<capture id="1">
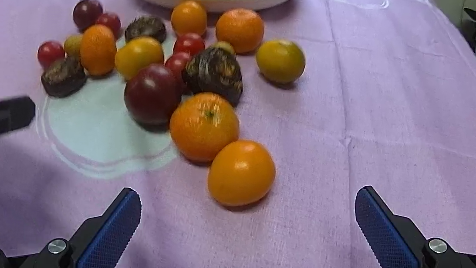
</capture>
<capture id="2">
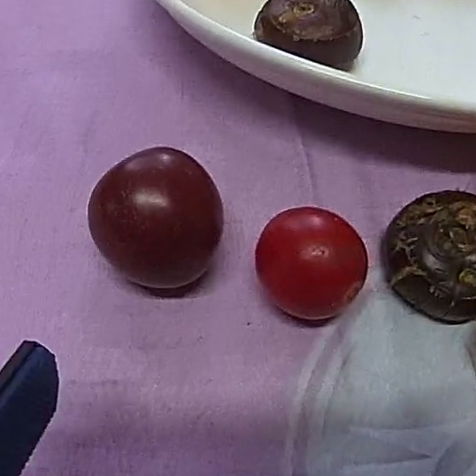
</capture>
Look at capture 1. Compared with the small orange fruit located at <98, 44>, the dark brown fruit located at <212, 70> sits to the right in the photo.
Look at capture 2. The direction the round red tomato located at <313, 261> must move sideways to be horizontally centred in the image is left.
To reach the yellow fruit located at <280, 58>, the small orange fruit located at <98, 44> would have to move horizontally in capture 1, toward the right.
